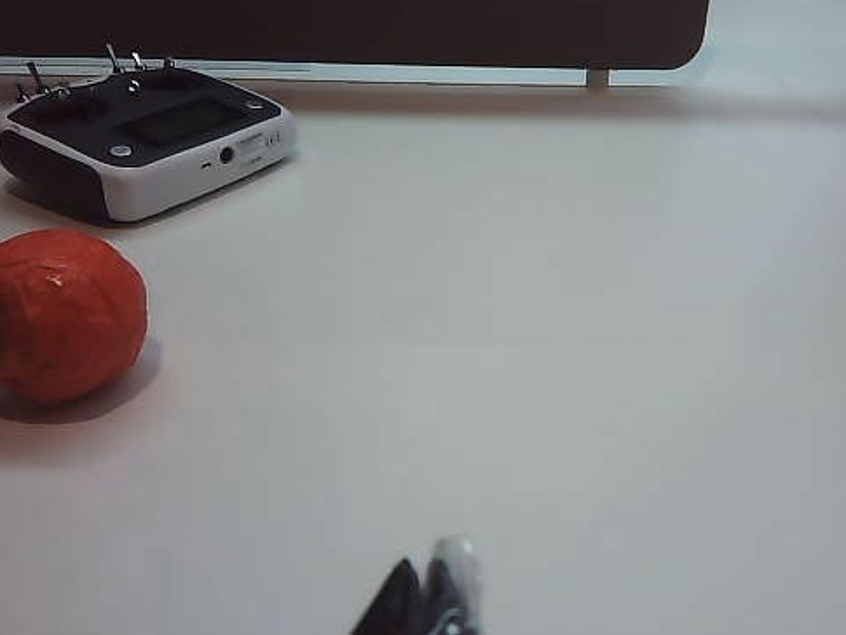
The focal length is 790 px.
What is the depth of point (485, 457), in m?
0.34
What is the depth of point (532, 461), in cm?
33.8
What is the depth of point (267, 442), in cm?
34.5
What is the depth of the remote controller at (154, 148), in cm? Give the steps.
True size ≈ 15.8 cm
Edge pixels: (19, 96), (235, 180)
Size in pixels = sqrt((235 - 19)^2 + (180 - 96)^2) = 232 px
Depth = focal length * true size / size in pixels = 790 * 15.8 / 232 = 53.8 cm
